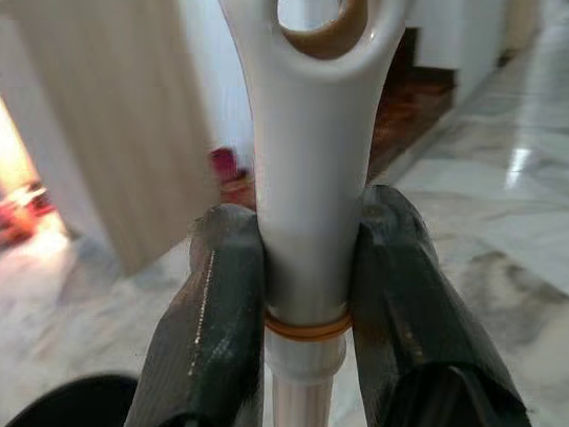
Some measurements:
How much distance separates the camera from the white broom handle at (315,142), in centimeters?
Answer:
6.8 cm.
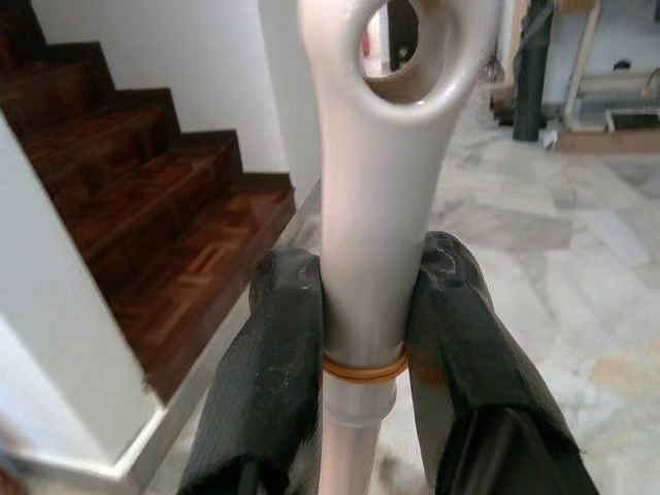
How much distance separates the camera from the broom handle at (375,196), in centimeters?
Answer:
6.8 cm.
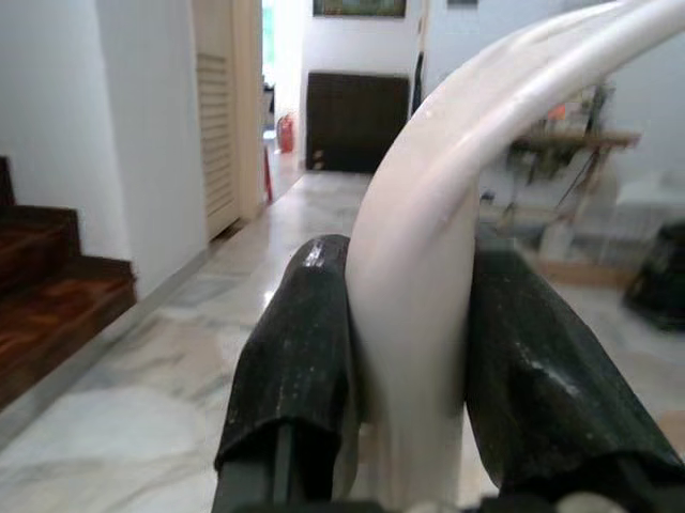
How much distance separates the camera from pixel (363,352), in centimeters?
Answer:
6.9 cm.
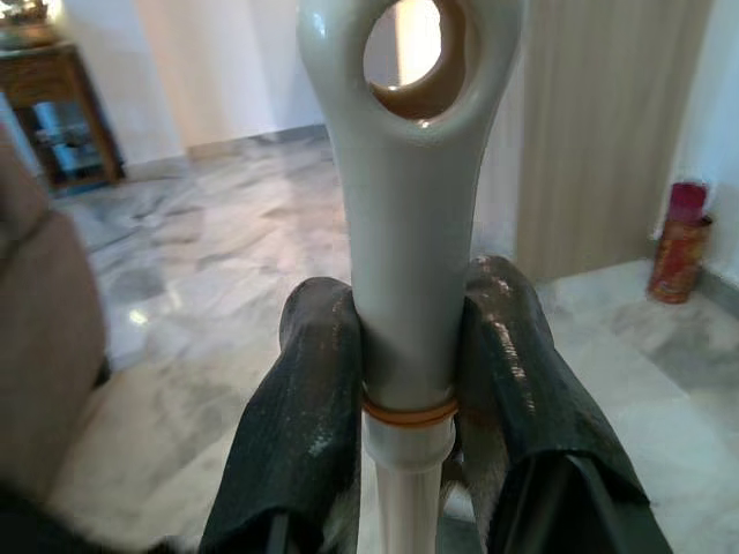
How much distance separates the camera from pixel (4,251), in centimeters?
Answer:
83.5 cm.
